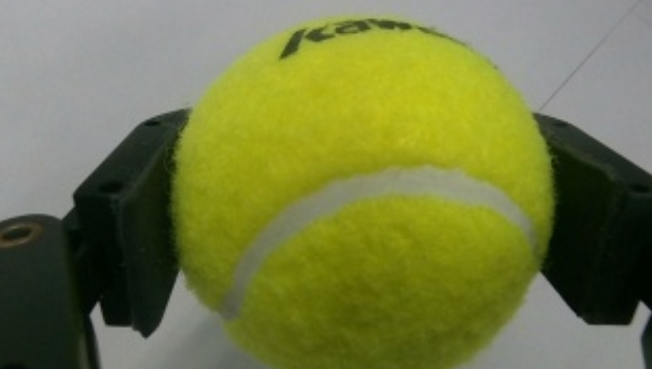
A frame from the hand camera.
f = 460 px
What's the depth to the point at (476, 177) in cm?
6.9 cm
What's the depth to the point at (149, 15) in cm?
18.1 cm
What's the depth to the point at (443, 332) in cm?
7.3 cm
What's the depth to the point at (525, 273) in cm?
7.7 cm
